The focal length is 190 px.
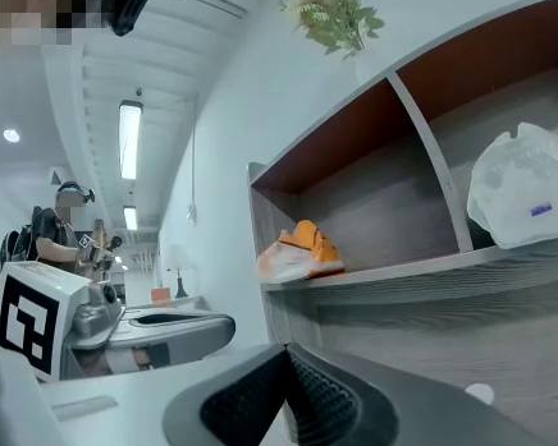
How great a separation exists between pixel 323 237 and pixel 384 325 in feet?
0.627

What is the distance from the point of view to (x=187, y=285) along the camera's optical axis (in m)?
1.348

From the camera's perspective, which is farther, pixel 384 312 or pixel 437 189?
pixel 384 312

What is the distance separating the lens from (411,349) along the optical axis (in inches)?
8.93

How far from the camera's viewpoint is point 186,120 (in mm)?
2009

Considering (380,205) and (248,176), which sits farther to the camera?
(248,176)

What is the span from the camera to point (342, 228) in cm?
36.9

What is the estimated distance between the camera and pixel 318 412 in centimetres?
6.0

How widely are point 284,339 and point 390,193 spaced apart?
0.330 metres

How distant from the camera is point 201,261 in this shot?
3.804ft

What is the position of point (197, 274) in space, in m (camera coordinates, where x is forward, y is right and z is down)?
(1.229, -0.555, 0.334)

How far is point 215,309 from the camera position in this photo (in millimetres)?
948

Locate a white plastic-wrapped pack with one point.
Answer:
[539,188]

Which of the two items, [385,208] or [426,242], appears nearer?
[426,242]

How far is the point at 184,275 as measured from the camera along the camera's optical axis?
1348 mm

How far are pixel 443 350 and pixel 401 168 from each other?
297 millimetres

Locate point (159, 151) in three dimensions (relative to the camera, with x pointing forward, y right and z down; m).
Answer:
(2.366, -1.589, -0.994)

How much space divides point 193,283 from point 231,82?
1332 mm
